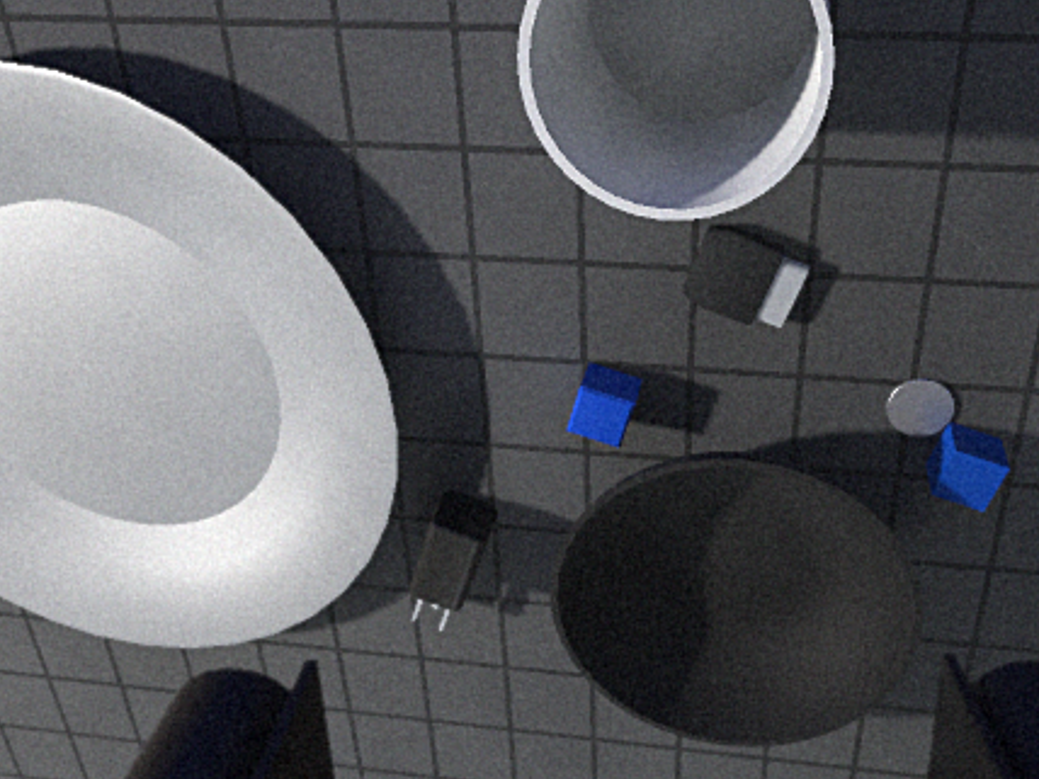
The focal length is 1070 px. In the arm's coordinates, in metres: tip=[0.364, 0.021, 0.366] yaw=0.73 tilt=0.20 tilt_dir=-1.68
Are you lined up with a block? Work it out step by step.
Block: at (605, 404)
Going straight down, the gripper lands at: (752, 63)
Gap right in the picture ≈ -0.048 m
Gap up in the picture ≈ -0.121 m
Picture right, in the arm's axes = (cos(yaw), sin(yaw)) = (cos(0.73), sin(0.73)) = (0.745, 0.667)
Picture up, in the arm's axes = (-sin(yaw), cos(yaw)) = (-0.667, 0.745)
Move = gap right × picture right + gap up × picture up = -0.048 × (0.745, 0.667) + (-0.121) × (-0.667, 0.745) = (0.045, -0.122) m
Target = tip + move = (0.364, 0.021) + (0.045, -0.122) = (0.409, -0.101) m
Distance to move = √(0.045² + (-0.122)²) = 0.130 m
Lined up (within 0.02 m)? 0.130 ≥ 0.02, so no
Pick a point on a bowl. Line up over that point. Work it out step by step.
Bowl: at (736, 600)
Going straight down, the gripper lands at: (752, 63)
Gap right in the picture ≈ 0.004 m
Gap up in the picture ≈ -0.225 m
Picture right, in the arm's axes = (cos(yaw), sin(yaw)) = (cos(0.73), sin(0.73)) = (0.745, 0.667)
Picture up, in the arm's axes = (-sin(yaw), cos(yaw)) = (-0.667, 0.745)
Move = gap right × picture right + gap up × picture up = 0.004 × (0.745, 0.667) + (-0.225) × (-0.667, 0.745) = (0.153, -0.165) m
Target = tip + move = (0.364, 0.021) + (0.153, -0.165) = (0.517, -0.144) m
Distance to move = √(0.153² + (-0.165)²) = 0.225 m
Already lined up (within 0.02 m)? 0.225 ≥ 0.02, so no
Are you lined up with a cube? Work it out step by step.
Cube: at (967, 467)
Going straight down, the gripper lands at: (752, 63)
Gap right in the picture ≈ 0.085 m
Gap up in the picture ≈ -0.139 m
Picture right, in the arm's axes = (cos(yaw), sin(yaw)) = (cos(0.73), sin(0.73)) = (0.745, 0.667)
Picture up, in the arm's axes = (-sin(yaw), cos(yaw)) = (-0.667, 0.745)
Move = gap right × picture right + gap up × picture up = 0.085 × (0.745, 0.667) + (-0.139) × (-0.667, 0.745) = (0.156, -0.047) m
Target = tip + move = (0.364, 0.021) + (0.156, -0.047) = (0.520, -0.026) m
Distance to move = √(0.156² + (-0.047)²) = 0.163 m
Lined up (within 0.02 m)? 0.163 ≥ 0.02, so no
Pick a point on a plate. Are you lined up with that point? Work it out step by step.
Plate: at (95, 360)
Going straight down, the gripper lands at: (752, 63)
Gap right in the picture ≈ -0.267 m
Gap up in the picture ≈ -0.125 m
Picture right, in the arm's axes = (cos(yaw), sin(yaw)) = (cos(0.73), sin(0.73)) = (0.745, 0.667)
Picture up, in the arm's axes = (-sin(yaw), cos(yaw)) = (-0.667, 0.745)
Move = gap right × picture right + gap up × picture up = -0.267 × (0.745, 0.667) + (-0.125) × (-0.667, 0.745) = (-0.116, -0.271) m
Target = tip + move = (0.364, 0.021) + (-0.116, -0.271) = (0.248, -0.250) m
Distance to move = √((-0.116)² + (-0.271)²) = 0.295 m
Lined up (within 0.02 m)? 0.295 ≥ 0.02, so no
